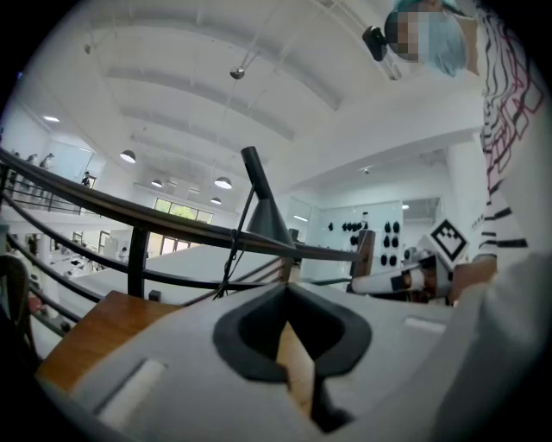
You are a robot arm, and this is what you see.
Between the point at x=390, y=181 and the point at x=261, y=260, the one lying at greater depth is the point at x=390, y=181.
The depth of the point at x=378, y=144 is 1.25 meters.
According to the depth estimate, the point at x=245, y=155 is 0.32 meters from the camera.
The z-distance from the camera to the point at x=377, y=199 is 2.86 meters.
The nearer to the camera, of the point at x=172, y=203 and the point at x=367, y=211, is the point at x=367, y=211.
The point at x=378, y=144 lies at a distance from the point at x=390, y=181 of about 2.02 meters.
